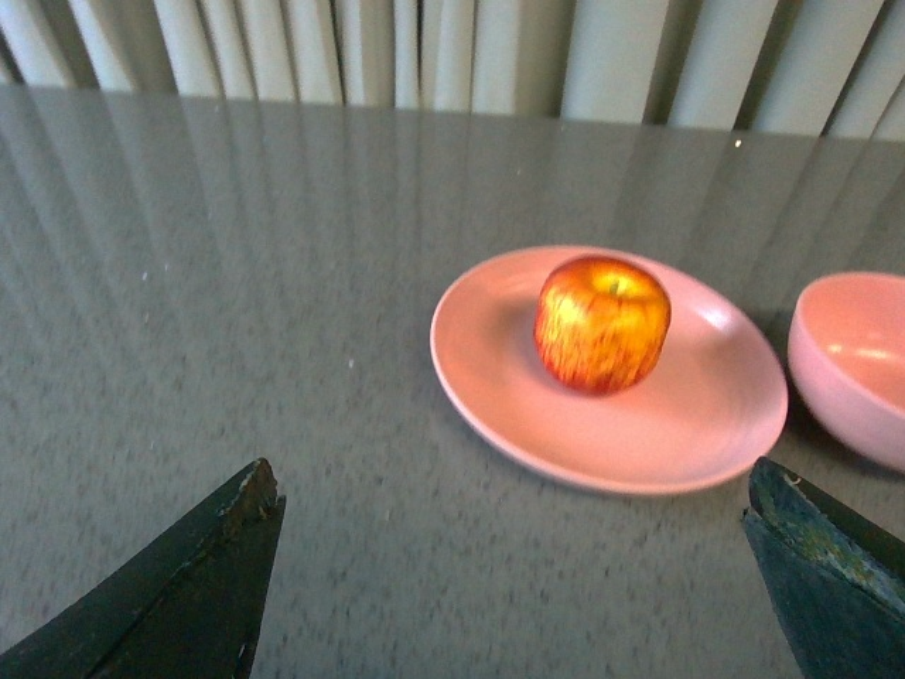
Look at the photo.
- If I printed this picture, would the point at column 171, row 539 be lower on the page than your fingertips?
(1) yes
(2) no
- 1
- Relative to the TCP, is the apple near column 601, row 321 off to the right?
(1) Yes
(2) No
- 1
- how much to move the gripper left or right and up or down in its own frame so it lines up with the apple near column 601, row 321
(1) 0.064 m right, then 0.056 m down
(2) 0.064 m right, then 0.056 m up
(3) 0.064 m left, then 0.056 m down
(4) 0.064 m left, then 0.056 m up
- 1
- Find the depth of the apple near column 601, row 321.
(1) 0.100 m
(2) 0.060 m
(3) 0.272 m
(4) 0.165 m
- 3
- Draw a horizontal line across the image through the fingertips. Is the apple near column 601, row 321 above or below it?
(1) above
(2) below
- 1
